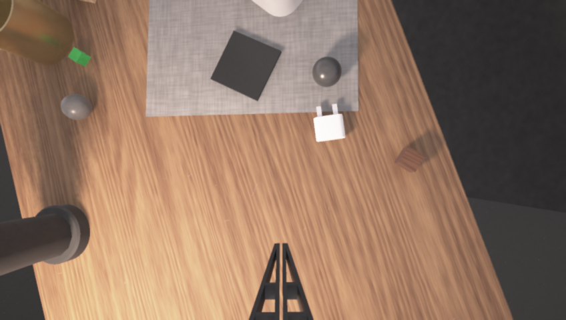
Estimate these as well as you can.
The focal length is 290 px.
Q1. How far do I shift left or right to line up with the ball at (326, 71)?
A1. The left-right offset of the ball at (326, 71) with respect to the end effector is 2.3 in right.

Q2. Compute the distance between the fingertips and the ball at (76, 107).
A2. The separation between the fingertips and the ball at (76, 107) measures 17.5 in.

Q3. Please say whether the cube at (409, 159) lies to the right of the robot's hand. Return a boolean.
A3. True

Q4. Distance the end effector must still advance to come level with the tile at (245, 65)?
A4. Measured along the approach axis, the fingertips are short of the tile at (245, 65) by 12.9 in.

